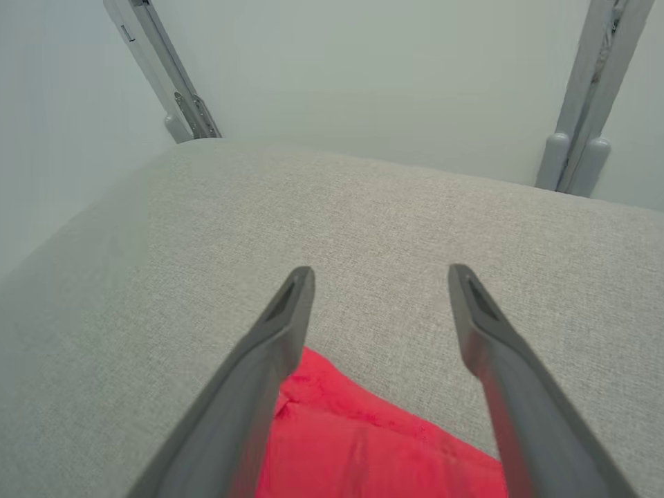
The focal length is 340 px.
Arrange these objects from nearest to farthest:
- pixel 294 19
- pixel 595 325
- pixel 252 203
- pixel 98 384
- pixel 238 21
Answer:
pixel 595 325 → pixel 98 384 → pixel 252 203 → pixel 294 19 → pixel 238 21

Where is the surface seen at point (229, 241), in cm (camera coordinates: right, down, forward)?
(-10.9, -0.9, 38.2)

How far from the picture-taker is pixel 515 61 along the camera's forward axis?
0.55 meters

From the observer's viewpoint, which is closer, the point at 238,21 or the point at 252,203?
the point at 252,203

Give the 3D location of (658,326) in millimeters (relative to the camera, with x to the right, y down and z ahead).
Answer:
(240, 58, 224)

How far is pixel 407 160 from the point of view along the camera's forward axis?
0.82 meters

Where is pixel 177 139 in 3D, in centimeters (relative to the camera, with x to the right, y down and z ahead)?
(-43.3, -31.0, 100.4)

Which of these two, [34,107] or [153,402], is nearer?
[153,402]

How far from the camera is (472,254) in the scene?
0.30 metres

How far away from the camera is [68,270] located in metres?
0.42

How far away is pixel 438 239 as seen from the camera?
0.32 meters

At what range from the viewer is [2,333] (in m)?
0.39

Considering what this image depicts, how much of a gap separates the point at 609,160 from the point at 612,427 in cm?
58.4

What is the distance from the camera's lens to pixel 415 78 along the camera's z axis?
662 millimetres

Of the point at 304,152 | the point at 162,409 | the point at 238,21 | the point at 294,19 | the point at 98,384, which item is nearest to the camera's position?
the point at 162,409

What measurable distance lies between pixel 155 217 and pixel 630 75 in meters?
0.72

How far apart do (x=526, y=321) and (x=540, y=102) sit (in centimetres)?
50.6

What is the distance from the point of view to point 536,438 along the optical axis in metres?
0.06

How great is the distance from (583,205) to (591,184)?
390 mm

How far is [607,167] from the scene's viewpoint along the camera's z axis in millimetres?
587

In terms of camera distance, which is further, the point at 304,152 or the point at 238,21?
the point at 238,21

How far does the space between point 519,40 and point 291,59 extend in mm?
481

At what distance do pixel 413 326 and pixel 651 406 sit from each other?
6.42 inches
